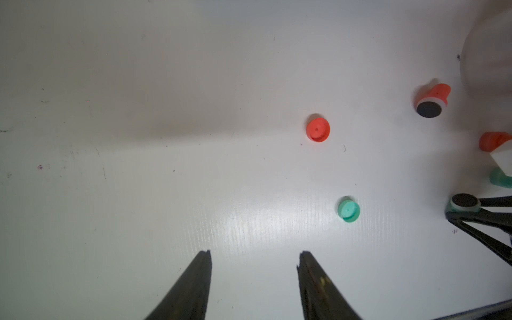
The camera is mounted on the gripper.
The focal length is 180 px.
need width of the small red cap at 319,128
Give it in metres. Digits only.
0.027
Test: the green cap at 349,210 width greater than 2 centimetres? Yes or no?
yes
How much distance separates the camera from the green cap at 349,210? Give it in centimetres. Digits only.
23.1
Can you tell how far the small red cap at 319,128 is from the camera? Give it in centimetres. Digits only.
21.0
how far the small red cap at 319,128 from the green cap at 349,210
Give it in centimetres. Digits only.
10.9
